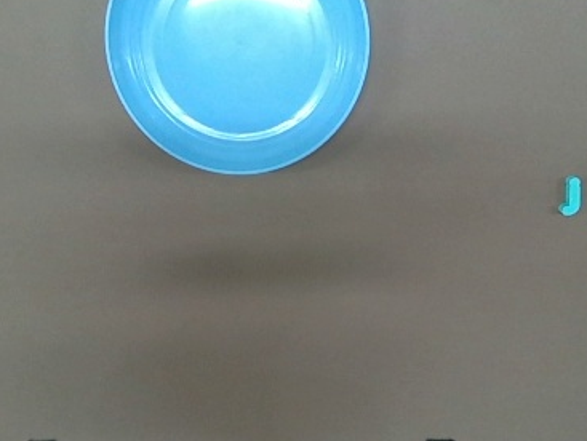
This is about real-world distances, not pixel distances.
the point at [95, 72] ↔ the point at [147, 163] distance - 0.083 m
sensor-to-point at [352, 158] distance - 0.516 m
camera-nearest of the point at [95, 72] and the point at [519, 315] - The point at [95, 72]
depth reading for the point at [394, 296] - 0.555 m
estimated 3D distance, the point at [519, 315] to the point at [352, 158] - 0.213 m
